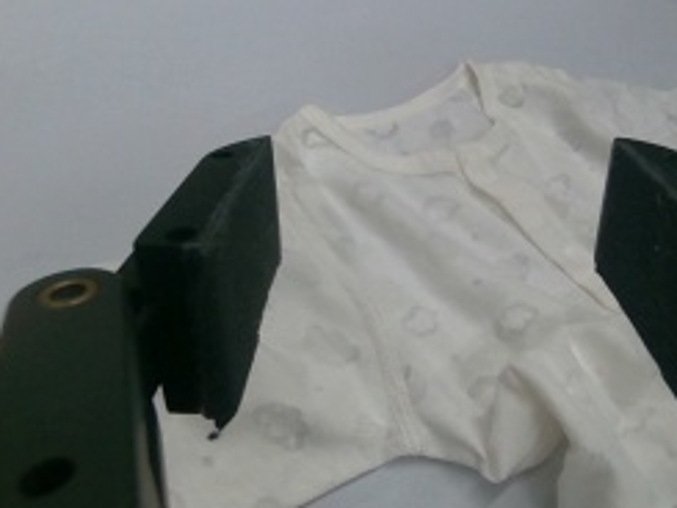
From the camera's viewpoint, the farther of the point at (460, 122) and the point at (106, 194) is the point at (460, 122).
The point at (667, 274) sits 0.089 m from the camera.
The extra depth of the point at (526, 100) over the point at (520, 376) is 0.095 m.
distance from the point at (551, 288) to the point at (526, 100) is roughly 0.124 m
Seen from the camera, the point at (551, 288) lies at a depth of 0.260 m.
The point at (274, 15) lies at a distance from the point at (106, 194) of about 0.149 m.
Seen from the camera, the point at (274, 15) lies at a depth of 0.334 m.
